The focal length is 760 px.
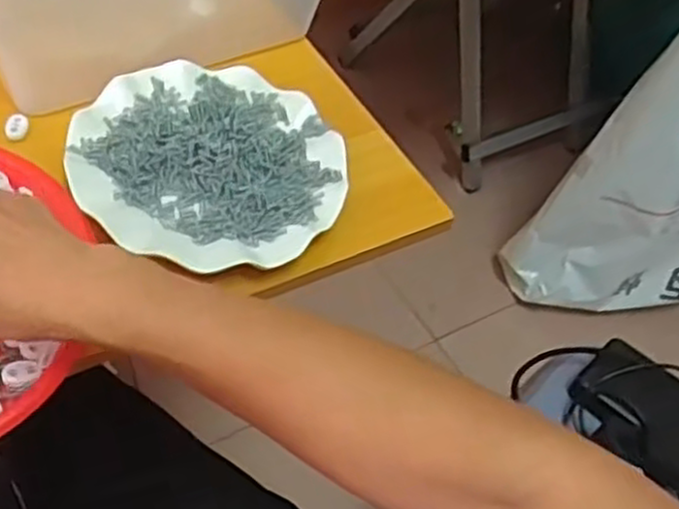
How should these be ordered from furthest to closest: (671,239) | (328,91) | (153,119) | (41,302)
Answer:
(671,239)
(328,91)
(153,119)
(41,302)

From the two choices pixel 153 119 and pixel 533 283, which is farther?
pixel 533 283

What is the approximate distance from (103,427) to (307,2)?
0.354 m

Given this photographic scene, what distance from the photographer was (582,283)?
41.97 inches

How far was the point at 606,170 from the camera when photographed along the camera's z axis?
988 mm

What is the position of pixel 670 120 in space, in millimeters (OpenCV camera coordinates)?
(352, -137, 930)

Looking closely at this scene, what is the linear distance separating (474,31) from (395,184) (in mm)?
629

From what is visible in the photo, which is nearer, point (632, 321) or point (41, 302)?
point (41, 302)

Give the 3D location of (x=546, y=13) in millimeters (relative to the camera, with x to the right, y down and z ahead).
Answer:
(312, -368, 1340)

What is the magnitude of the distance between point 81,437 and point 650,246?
2.604ft

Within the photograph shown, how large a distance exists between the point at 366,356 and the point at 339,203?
0.653 feet

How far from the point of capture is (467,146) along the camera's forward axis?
1.187 meters

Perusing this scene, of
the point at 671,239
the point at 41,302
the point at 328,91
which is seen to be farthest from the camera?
the point at 671,239

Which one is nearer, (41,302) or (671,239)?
(41,302)

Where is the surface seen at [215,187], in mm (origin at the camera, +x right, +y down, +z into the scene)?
(-85, -42, 512)

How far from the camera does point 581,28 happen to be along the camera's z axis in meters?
1.220

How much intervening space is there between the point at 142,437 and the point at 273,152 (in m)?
0.214

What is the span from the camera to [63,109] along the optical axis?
0.547 metres

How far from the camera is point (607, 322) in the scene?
1.118 metres

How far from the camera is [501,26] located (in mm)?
1410

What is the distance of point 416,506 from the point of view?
0.324m

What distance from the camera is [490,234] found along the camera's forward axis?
120.8 centimetres

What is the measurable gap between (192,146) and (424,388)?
27.2 centimetres
